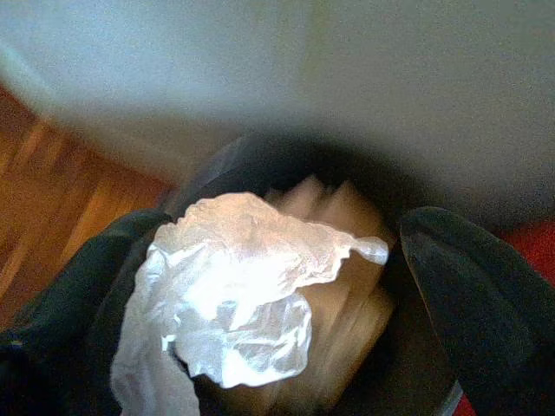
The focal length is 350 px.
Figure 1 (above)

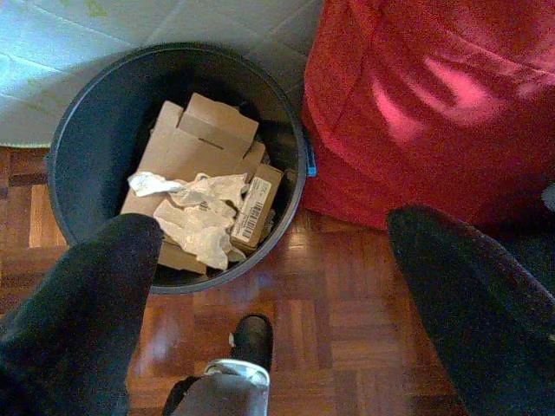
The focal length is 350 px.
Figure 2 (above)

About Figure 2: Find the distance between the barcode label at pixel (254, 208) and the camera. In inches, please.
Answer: 21 in
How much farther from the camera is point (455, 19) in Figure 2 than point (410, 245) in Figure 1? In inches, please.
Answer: 4 in
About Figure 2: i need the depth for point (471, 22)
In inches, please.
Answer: 8 in
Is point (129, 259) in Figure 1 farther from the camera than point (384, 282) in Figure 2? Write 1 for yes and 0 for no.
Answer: 0
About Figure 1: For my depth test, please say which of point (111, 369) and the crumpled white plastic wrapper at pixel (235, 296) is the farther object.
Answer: the crumpled white plastic wrapper at pixel (235, 296)
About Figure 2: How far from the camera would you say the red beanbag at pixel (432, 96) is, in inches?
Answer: 11 in
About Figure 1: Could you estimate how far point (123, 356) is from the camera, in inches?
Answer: 3 in
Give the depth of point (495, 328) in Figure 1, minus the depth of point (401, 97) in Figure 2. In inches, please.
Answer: -9 in
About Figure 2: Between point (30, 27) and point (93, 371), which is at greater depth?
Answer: point (30, 27)
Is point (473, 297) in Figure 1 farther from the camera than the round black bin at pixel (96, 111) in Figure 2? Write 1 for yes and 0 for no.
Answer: 0
